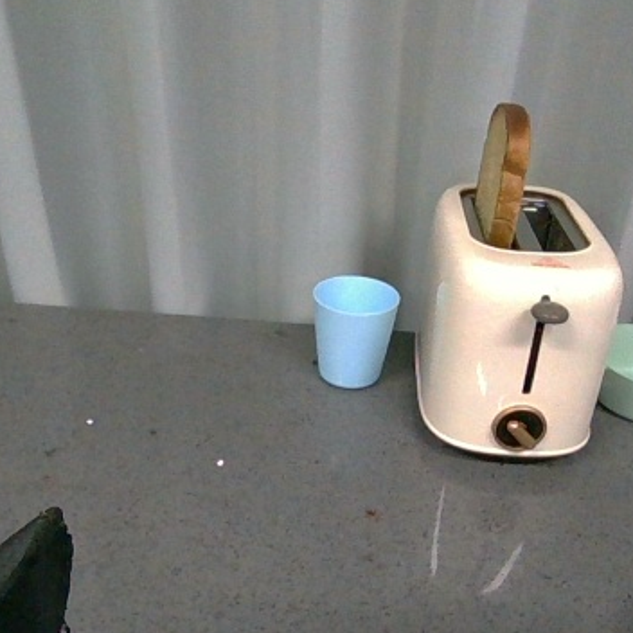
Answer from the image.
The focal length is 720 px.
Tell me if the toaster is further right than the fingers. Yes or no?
Yes
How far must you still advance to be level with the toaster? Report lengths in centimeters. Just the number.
37.5
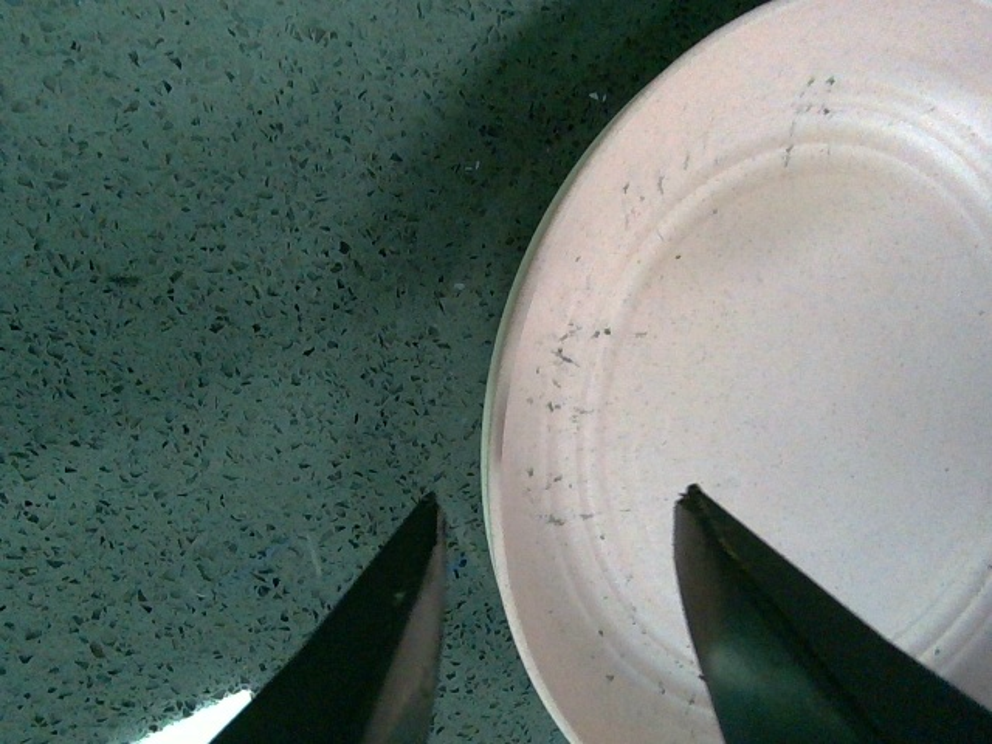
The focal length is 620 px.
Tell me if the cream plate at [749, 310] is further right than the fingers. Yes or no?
Yes
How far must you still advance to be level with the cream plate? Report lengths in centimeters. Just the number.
8.4
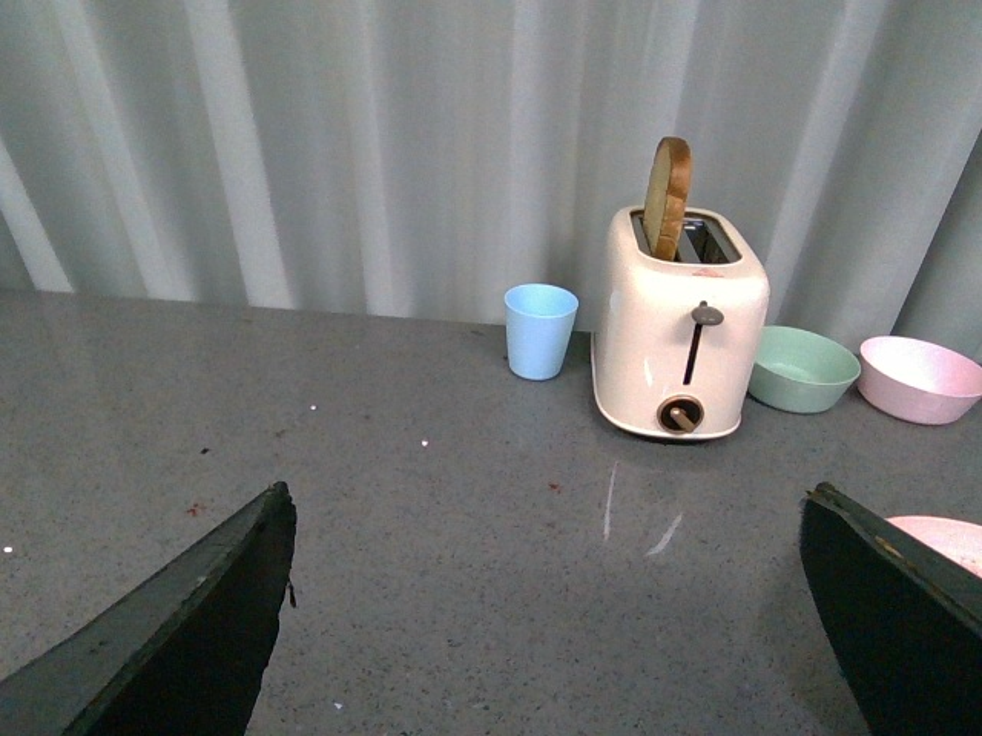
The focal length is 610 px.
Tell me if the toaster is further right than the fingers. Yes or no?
Yes
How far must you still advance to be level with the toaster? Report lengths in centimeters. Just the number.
37.4
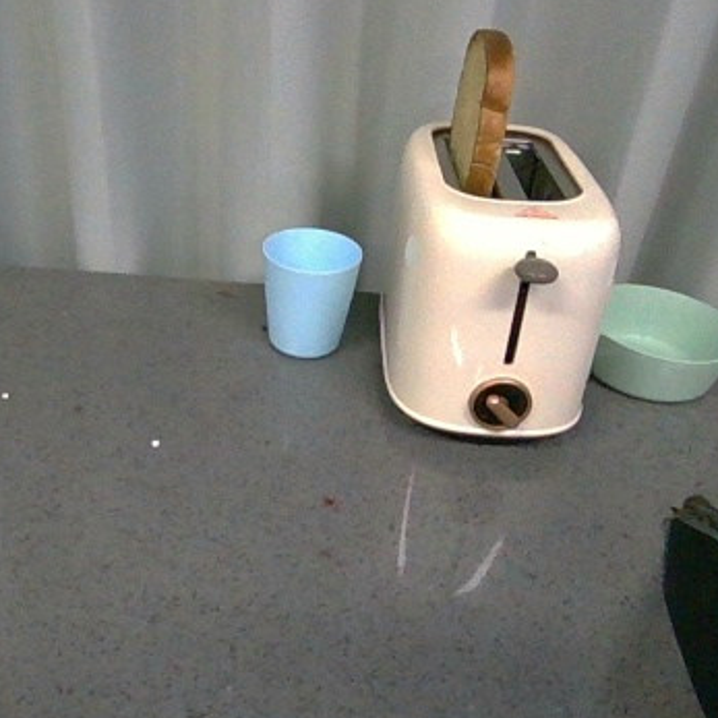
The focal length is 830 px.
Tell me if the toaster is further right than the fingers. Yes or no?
Yes
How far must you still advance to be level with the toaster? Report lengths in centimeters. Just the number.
37.5
